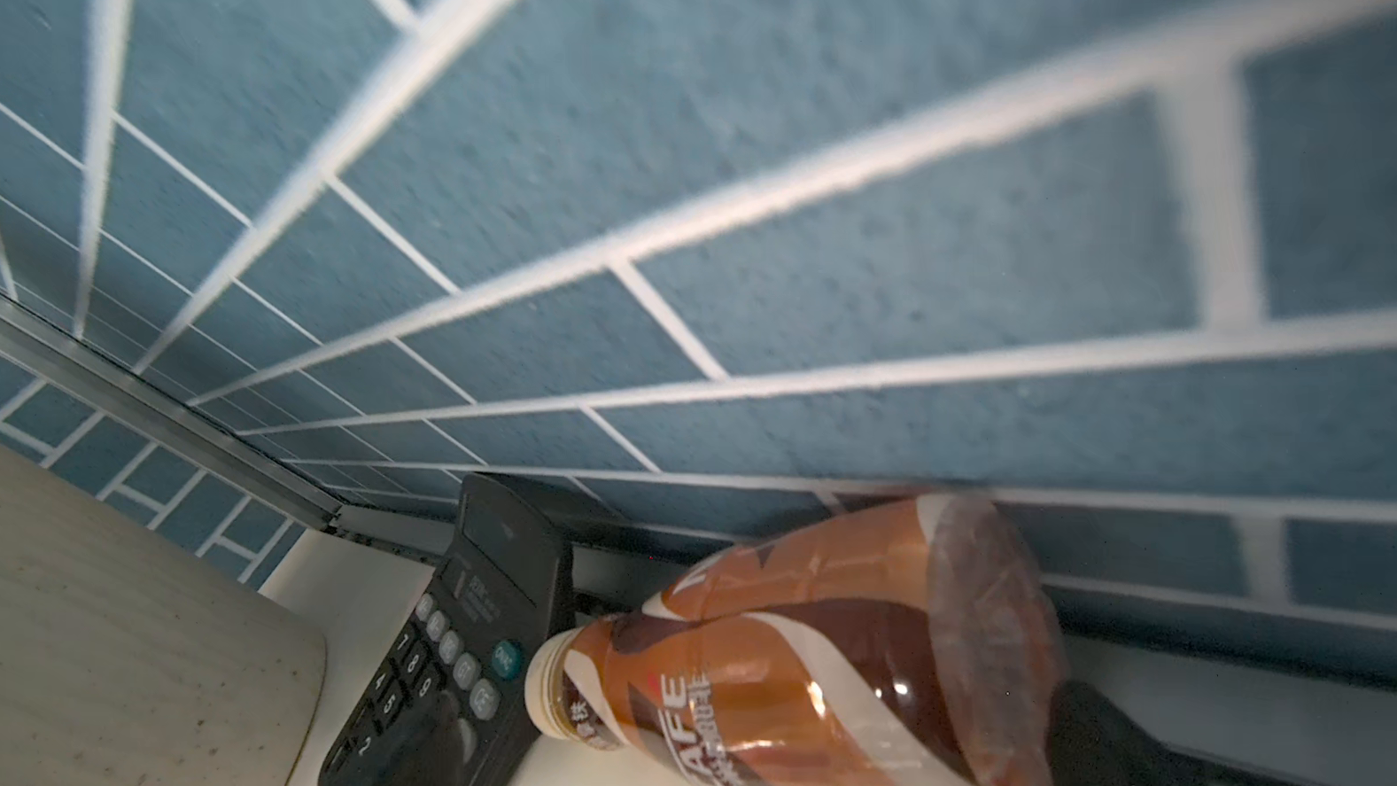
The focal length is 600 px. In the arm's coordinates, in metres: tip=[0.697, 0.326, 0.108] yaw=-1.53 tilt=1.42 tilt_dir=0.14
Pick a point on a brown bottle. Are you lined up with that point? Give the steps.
Brown bottle: at (842, 669)
Spot straight below the gripper: (825, 783)
Offset right in the image ≈ 0.011 m
Offset up in the image ≈ 0.013 m
Image right, in the arm's axes = (cos(yaw), sin(yaw)) = (cos(-1.53), sin(-1.53)) = (0.041, -0.999)
Image up, in the arm's axes = (-sin(yaw), cos(yaw)) = (0.999, 0.041)
Move = offset right × image right + offset up × image up = 0.011 × (0.041, -0.999) + 0.013 × (0.999, 0.041) = (0.013, -0.010) m
Target = tip + move = (0.697, 0.326) + (0.013, -0.010) = (0.710, 0.316) m
Length of the move = √(0.013² + (-0.010)²) = 0.016 m
Lined up (within 0.02 m)? 0.016 < 0.02, so yes
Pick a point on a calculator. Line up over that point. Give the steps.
Calculator: at (493, 603)
Spot straight below the gripper: (825, 783)
Offset right in the image ≈ -0.155 m
Offset up in the image ≈ 0.102 m
Image right, in the arm's axes = (cos(yaw), sin(yaw)) = (cos(-1.53), sin(-1.53)) = (0.041, -0.999)
Image up, in the arm's axes = (-sin(yaw), cos(yaw)) = (0.999, 0.041)
Move = offset right × image right + offset up × image up = -0.155 × (0.041, -0.999) + 0.102 × (0.999, 0.041) = (0.096, 0.159) m
Target = tip + move = (0.697, 0.326) + (0.096, 0.159) = (0.793, 0.485) m
Length of the move = √(0.096² + 0.159²) = 0.186 m
Already lined up (within 0.02 m)? 0.186 ≥ 0.02, so no
